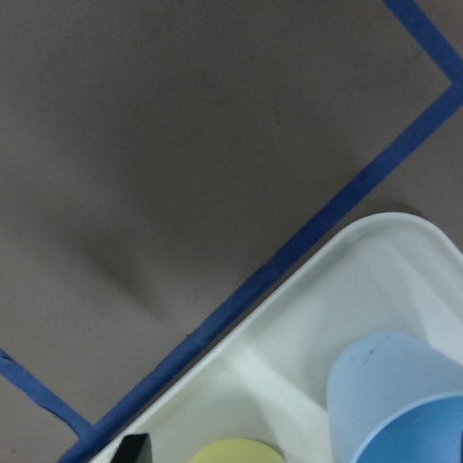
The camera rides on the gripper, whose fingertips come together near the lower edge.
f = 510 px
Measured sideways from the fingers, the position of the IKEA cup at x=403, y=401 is 3.3 cm right.
